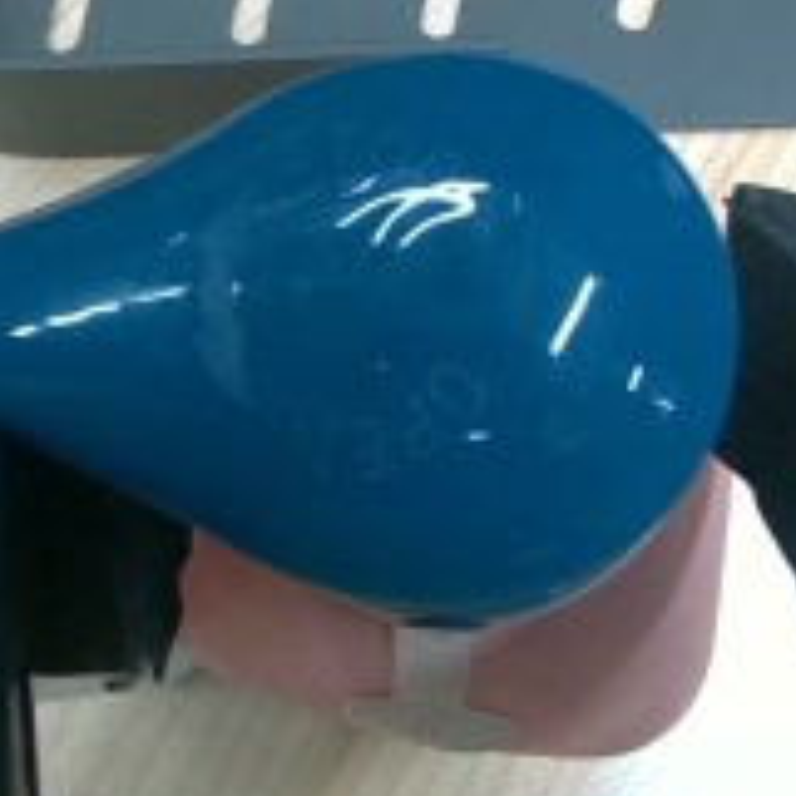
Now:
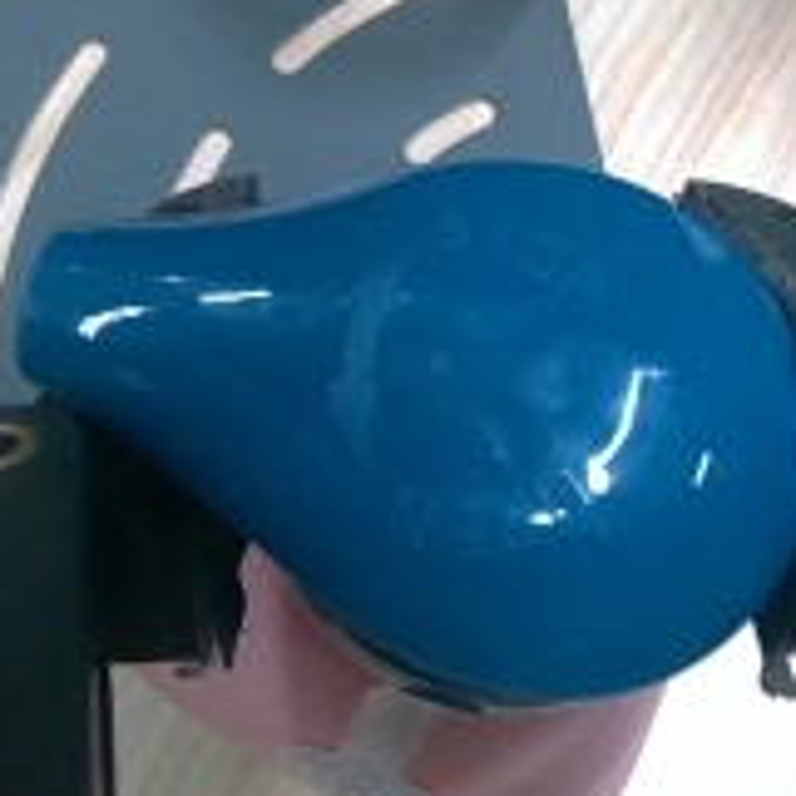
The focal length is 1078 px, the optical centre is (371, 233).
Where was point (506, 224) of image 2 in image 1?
moved
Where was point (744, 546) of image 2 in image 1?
on the gripper
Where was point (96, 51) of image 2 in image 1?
out of view
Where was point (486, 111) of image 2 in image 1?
out of view
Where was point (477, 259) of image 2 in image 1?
moved
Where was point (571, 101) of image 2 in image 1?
out of view
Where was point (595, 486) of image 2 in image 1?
moved
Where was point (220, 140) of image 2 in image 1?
out of view
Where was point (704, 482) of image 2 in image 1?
moved
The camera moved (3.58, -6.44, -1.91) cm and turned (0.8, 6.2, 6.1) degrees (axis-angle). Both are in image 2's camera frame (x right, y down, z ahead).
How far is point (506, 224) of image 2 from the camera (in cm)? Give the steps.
In image 1: it moved, so can't triangulate
Estimated depth ≈ 8.0 cm
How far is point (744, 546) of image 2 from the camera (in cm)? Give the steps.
In image 1: it moves with the camera, so can't triangulate
Estimated depth ≈ 7.5 cm
